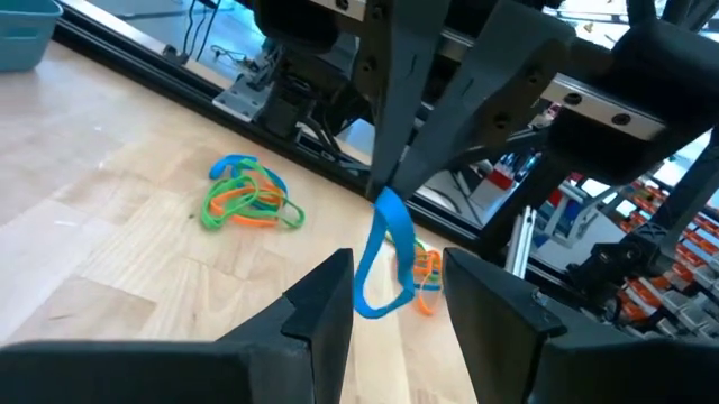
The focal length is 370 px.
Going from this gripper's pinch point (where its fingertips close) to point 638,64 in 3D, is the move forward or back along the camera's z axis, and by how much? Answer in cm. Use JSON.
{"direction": "forward", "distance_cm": 2.3}

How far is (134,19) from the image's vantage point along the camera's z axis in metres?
2.966

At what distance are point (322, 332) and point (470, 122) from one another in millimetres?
87

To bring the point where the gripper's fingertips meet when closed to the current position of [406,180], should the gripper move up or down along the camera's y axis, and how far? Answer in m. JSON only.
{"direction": "up", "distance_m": 0.026}

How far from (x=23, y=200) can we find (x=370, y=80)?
23.4cm

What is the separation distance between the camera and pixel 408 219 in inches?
4.02

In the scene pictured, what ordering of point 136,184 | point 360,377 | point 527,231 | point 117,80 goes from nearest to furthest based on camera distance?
point 360,377 → point 136,184 → point 117,80 → point 527,231

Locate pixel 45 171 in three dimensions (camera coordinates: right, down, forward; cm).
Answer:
(-22.3, -2.4, 25.3)

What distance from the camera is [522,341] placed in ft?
0.205

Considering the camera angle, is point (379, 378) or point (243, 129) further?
point (243, 129)

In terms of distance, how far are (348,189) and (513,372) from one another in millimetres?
442

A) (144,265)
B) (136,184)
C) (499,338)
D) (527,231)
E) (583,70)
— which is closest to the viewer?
(499,338)

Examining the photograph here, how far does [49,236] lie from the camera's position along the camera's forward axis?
0.712ft

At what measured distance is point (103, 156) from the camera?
11.69 inches

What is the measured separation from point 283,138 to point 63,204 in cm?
26.6

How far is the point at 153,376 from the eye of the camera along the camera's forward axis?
36 mm

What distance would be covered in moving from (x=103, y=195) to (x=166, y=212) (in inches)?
1.69

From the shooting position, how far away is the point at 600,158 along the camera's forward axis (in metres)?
0.160

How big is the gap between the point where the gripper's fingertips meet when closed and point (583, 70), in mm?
106

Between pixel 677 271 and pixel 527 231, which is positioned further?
pixel 677 271

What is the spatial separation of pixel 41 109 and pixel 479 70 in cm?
35.9

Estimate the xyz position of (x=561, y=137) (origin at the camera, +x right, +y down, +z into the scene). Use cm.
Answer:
(9.0, -3.1, 16.4)

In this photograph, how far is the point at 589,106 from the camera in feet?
0.461

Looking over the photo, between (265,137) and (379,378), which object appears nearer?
(379,378)

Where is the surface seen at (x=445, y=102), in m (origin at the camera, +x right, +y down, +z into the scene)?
(0.026, -0.032, 0.114)

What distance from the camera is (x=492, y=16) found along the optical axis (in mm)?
118

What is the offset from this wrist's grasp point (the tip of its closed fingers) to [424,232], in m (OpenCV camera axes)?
(0.078, 0.020, 0.414)
